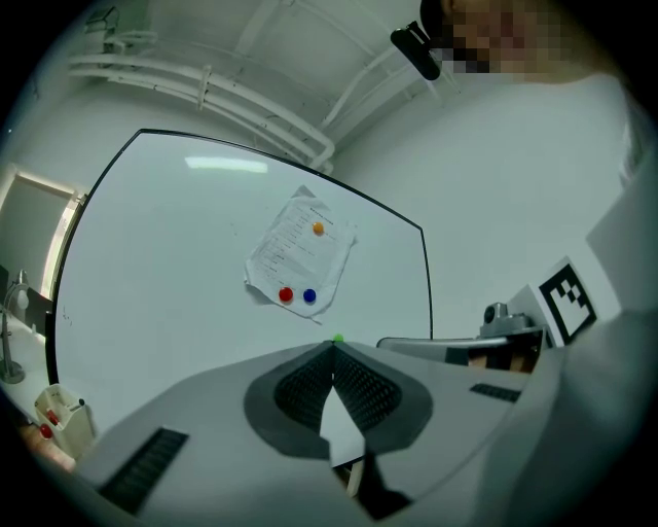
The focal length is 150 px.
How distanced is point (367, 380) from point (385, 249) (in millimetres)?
487

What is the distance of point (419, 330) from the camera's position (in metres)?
0.505

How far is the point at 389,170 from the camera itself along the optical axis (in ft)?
4.057

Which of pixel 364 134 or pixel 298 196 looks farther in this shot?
pixel 364 134

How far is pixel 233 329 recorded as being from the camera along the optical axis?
0.830ft

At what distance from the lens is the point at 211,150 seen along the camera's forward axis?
303 mm

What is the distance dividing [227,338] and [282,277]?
162 millimetres

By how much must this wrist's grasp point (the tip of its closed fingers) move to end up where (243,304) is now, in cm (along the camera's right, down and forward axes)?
(-17.6, 2.5, 16.3)

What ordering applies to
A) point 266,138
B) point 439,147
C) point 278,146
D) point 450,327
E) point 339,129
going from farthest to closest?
point 339,129 → point 278,146 → point 266,138 → point 439,147 → point 450,327

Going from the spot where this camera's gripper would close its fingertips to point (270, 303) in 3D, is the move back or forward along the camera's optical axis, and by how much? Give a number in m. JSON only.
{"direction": "forward", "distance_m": 0.190}

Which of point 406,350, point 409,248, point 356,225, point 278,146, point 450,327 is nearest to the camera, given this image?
point 406,350

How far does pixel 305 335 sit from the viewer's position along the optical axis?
0.316 meters

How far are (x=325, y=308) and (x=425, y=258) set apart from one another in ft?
1.776

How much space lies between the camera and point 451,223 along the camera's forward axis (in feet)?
2.590

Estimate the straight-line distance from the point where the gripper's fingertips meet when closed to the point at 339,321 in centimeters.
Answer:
26.8

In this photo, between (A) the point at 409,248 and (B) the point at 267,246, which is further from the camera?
(A) the point at 409,248

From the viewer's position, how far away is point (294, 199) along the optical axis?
0.380m

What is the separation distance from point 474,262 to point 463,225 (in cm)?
23.1

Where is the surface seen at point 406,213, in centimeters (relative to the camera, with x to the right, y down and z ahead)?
(56.3, -36.9, 104.4)

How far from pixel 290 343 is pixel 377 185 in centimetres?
143.6

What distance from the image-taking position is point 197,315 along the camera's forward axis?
0.227 meters

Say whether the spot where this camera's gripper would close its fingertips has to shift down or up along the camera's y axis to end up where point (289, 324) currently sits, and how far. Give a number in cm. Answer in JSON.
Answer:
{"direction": "down", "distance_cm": 7.4}

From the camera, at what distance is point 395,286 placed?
0.491 m

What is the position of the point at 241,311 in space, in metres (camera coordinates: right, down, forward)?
(-0.170, 0.091, 0.268)

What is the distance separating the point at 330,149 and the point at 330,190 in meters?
1.209

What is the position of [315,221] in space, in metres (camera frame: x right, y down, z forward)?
(-0.039, -0.111, 0.402)

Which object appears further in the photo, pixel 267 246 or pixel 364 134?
pixel 364 134
